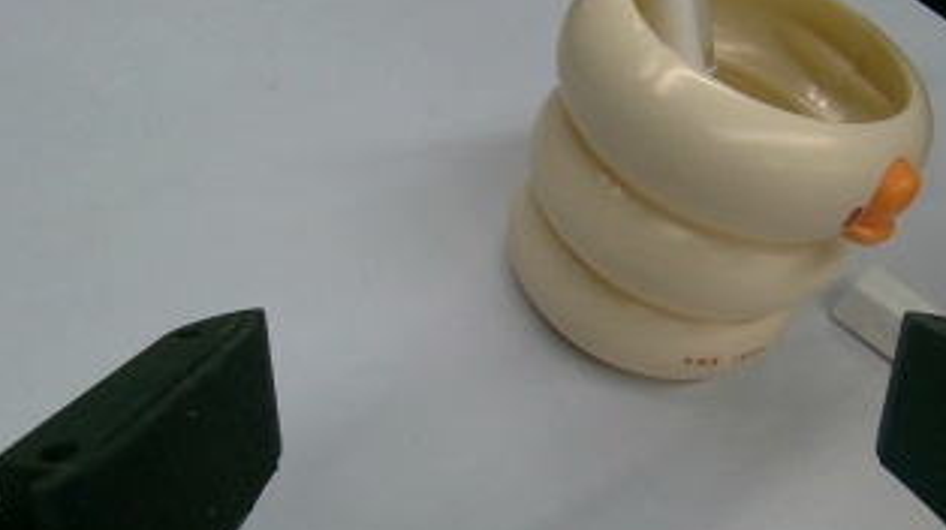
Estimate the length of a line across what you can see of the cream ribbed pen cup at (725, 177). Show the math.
True size ≈ 10.0 cm
Edges: (535, 123), (894, 225)
Size in pixels = √((894 - 535)² + (225 - 123)²) = 373 px
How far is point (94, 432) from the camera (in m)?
0.062
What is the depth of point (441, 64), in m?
0.296
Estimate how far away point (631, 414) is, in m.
0.209
